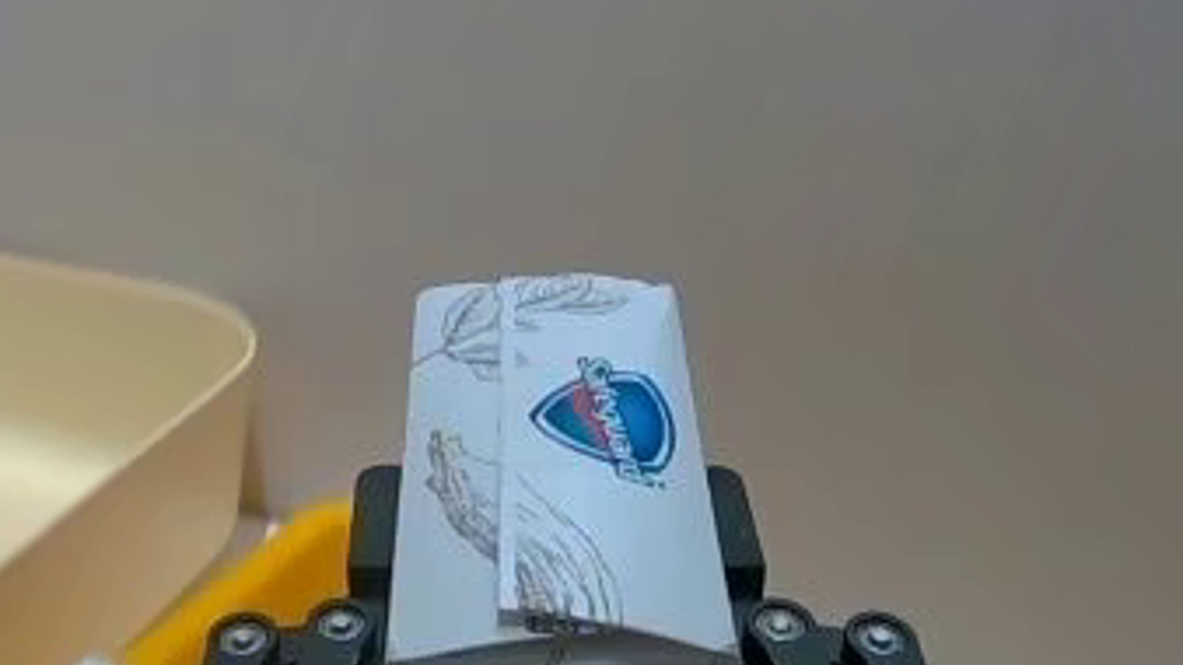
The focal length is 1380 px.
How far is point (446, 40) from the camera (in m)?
0.425
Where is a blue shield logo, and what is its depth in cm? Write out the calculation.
Location: (614, 418)
Edge pixels: (562, 387), (672, 448)
Apparent size = √((672 - 562)² + (448 - 387)²) = 126 px
Real size ≈ 1.4 cm
Distance = focal length · real size / apparent size = 1380 · 1.4 / 126 = 15.3 cm
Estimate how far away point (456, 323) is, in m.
0.168
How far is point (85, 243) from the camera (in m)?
0.510
